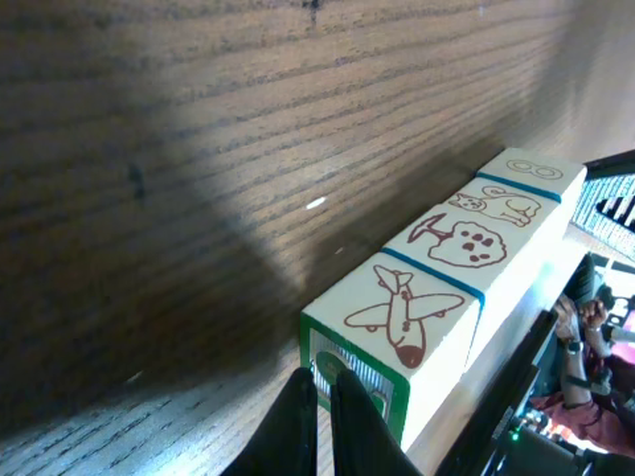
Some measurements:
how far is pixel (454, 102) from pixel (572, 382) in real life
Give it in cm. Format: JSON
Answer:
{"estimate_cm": 180.1}
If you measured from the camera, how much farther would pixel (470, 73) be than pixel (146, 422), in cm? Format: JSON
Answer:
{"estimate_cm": 4.7}
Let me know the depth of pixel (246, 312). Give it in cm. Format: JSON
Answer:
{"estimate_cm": 8.3}
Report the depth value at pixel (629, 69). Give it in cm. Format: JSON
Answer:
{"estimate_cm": 34.6}
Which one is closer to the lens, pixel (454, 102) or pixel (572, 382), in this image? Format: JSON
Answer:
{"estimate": "pixel (454, 102)"}
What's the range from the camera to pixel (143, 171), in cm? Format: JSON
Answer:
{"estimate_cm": 5.6}
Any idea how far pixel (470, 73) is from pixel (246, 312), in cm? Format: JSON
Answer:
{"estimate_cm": 9.1}
